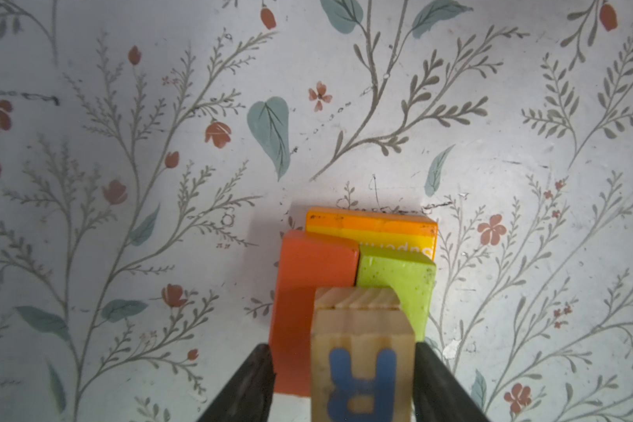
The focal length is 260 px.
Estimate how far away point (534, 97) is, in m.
0.123
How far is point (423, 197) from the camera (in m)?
0.128
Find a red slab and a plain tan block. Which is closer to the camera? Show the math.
Red slab: at (319, 260), depth ≈ 10.0 cm
Plain tan block: at (363, 332), depth ≈ 7.4 cm
Compare the depths: 7.4 < 10.0
Closer: plain tan block
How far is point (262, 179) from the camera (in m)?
0.125
